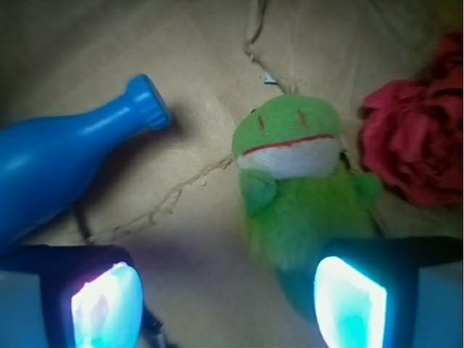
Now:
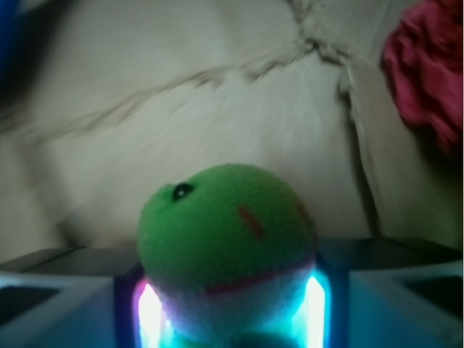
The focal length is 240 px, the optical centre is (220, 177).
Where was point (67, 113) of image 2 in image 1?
[119, 215]
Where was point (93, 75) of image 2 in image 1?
[133, 180]
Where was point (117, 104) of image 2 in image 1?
[159, 199]
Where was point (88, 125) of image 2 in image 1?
[138, 221]
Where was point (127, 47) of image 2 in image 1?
[156, 151]
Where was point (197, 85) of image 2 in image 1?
[219, 170]
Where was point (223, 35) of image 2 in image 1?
[231, 124]
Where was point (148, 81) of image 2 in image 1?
[179, 176]
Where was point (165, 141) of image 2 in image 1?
[204, 220]
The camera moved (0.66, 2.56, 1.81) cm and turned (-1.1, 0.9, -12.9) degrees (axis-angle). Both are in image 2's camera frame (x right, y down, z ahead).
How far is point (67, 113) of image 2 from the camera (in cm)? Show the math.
In image 1: (119, 215)
Lens distortion: too large to triangulate
Depth ~ 7.8 cm
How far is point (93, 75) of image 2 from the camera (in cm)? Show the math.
In image 1: (133, 180)
Lens distortion: too large to triangulate
Depth ~ 7.7 cm
